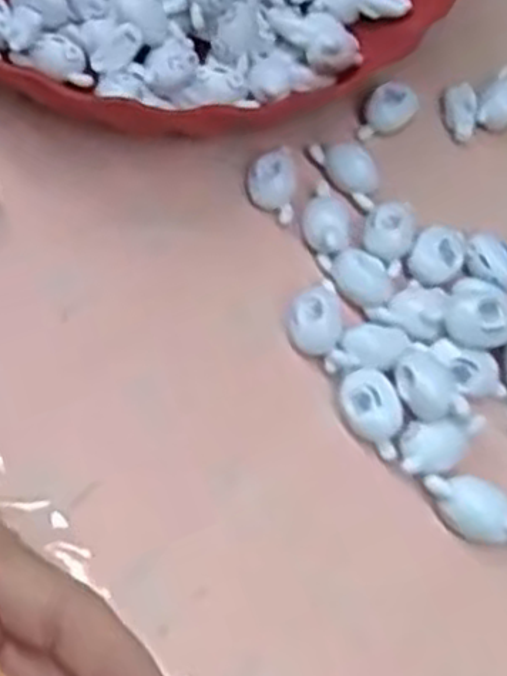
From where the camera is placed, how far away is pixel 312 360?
35.2 cm

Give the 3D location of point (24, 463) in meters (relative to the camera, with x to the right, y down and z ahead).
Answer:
(-0.074, 0.040, 0.321)

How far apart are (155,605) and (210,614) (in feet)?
0.054

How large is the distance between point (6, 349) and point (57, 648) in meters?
0.116

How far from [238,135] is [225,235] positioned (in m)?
0.044

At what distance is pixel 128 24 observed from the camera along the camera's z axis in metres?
0.368

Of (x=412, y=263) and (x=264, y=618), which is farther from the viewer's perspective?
(x=412, y=263)

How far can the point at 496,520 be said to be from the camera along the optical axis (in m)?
0.328

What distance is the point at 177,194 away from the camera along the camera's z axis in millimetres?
369

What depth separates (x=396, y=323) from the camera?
1.154ft

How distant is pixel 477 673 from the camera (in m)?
0.318

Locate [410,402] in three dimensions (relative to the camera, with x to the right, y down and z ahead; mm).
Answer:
(51, 20, 336)

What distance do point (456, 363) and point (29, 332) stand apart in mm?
148

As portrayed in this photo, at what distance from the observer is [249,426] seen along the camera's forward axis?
34.2 centimetres

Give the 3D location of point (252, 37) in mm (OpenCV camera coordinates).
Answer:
(0, -123, 392)

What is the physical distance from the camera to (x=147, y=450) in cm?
33.1

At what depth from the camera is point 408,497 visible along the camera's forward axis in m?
0.337

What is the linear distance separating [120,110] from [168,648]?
0.575 ft

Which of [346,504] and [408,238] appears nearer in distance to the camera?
[346,504]

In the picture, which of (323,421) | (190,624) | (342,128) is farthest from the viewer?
(342,128)

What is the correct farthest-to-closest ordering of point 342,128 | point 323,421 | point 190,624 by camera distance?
point 342,128 > point 323,421 > point 190,624

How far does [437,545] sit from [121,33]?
0.707 feet

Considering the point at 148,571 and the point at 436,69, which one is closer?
the point at 148,571
